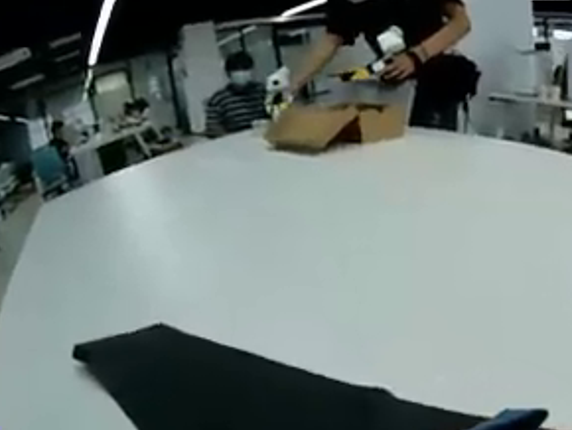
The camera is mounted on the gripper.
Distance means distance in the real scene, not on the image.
Prompt: What's the length of the vector from the point at (298, 344) to the point at (73, 95)?
Response: 258.7 in

Prompt: Of the point at (73, 95) and the point at (442, 210), which one is farther from the camera?
Response: the point at (73, 95)

Prompt: The point at (298, 344) — depth?
Response: 14.3 in

